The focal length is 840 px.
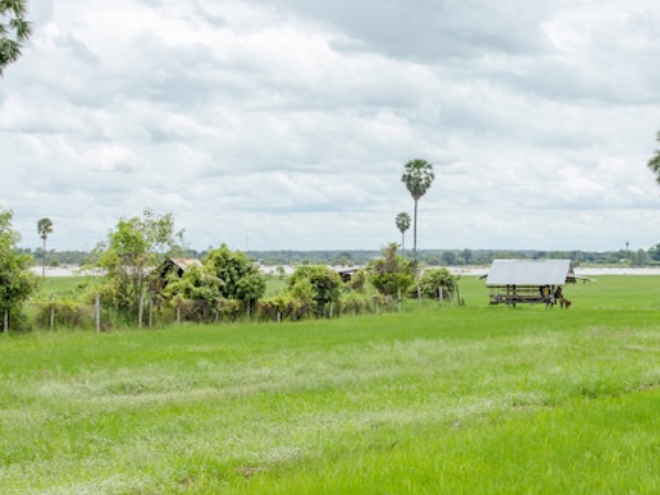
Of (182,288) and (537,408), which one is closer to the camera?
(537,408)

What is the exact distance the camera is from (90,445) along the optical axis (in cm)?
1369

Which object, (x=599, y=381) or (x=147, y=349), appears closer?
(x=599, y=381)

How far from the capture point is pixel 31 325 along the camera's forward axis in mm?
39249

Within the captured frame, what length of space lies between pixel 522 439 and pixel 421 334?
84.8 feet

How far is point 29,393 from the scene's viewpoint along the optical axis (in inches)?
787

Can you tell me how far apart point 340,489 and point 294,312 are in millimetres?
40140

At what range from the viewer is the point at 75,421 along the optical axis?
16367mm

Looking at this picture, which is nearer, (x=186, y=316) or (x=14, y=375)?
(x=14, y=375)

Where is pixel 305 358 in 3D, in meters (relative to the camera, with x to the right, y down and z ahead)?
(-0.78, 3.59, 27.35)

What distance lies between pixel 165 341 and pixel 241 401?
670 inches

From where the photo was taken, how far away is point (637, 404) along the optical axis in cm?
1505

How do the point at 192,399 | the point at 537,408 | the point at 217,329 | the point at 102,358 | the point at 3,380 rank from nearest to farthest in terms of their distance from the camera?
the point at 537,408
the point at 192,399
the point at 3,380
the point at 102,358
the point at 217,329

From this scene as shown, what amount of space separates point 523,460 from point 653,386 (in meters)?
9.19

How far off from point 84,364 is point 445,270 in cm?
4781

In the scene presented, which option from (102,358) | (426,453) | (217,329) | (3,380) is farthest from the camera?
(217,329)

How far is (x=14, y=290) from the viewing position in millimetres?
38618

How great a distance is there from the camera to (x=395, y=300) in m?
60.8

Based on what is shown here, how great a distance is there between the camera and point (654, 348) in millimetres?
28709

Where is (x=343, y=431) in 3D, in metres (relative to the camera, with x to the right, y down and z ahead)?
(0.23, 3.06, 14.06)

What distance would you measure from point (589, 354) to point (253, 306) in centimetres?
2525

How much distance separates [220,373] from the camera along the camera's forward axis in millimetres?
23382

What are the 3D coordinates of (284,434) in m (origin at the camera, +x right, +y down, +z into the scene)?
(-0.75, 3.09, 14.01)
